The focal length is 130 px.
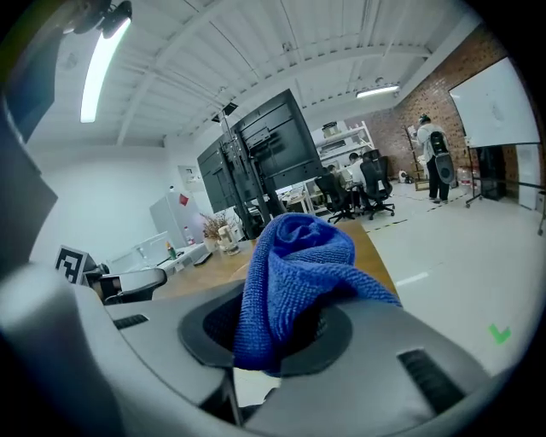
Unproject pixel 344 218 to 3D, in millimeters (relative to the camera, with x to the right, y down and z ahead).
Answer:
(1464, 46, 2366)

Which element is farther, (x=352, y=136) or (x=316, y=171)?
(x=352, y=136)

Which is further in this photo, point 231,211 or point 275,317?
point 231,211

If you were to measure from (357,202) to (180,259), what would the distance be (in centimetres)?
285.9

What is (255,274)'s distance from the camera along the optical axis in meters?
0.084

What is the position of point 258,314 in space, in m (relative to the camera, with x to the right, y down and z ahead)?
(-0.007, 0.061, 0.069)

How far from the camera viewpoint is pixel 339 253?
9.3 cm

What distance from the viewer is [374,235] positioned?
1456 millimetres

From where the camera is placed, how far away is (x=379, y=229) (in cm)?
155.4

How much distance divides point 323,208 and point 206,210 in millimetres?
2743

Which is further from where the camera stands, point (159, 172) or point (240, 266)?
point (159, 172)

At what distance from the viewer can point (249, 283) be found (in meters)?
0.080

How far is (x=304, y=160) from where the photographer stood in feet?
2.624

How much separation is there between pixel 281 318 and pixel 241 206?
972 mm

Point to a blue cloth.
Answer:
(294, 273)

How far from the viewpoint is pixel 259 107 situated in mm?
823

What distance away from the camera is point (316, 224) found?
0.112 meters

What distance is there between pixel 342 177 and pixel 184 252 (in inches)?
100.72
